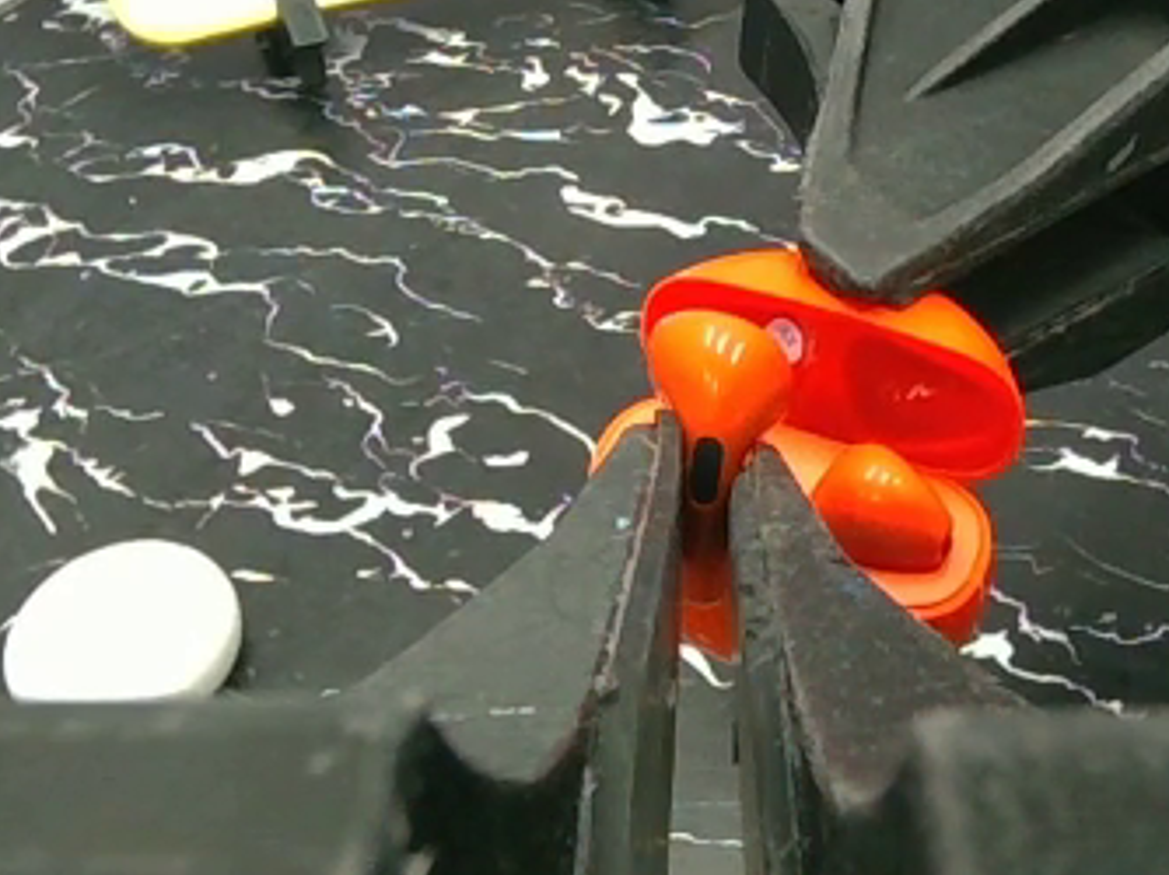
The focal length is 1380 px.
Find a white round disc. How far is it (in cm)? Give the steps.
Location: (134, 621)
Endpoints: (12, 621), (239, 621)
Apparent span = 239 - 12 = 227 px
Real span ≈ 4.9 cm
Depth = focal length × real span / apparent span = 1380 × 4.9 / 227 = 29.8 cm
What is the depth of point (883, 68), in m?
0.19
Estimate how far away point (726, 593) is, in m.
0.15
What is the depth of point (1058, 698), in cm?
30.3
